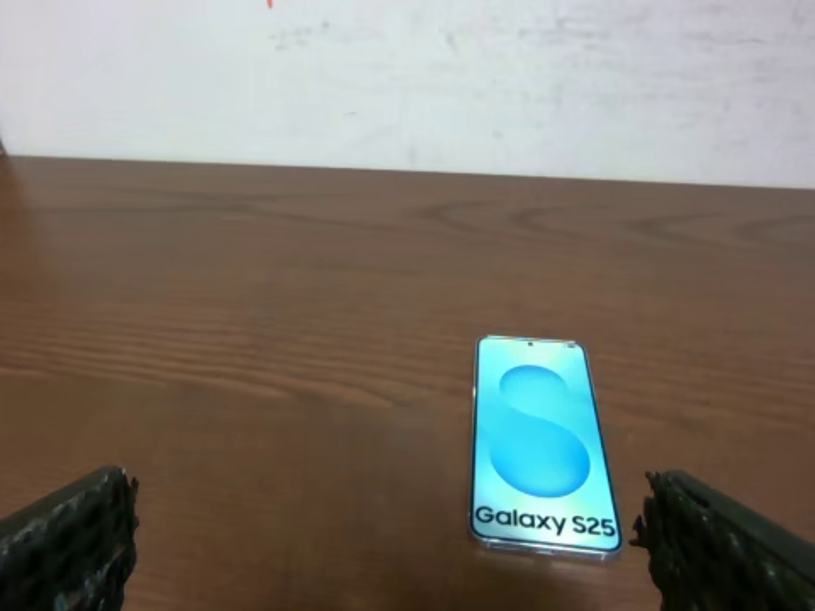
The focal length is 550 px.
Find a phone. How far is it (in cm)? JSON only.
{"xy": [544, 510], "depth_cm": 26.1}
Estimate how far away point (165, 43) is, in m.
0.56
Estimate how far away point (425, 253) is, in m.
0.47
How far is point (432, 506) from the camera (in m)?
0.27
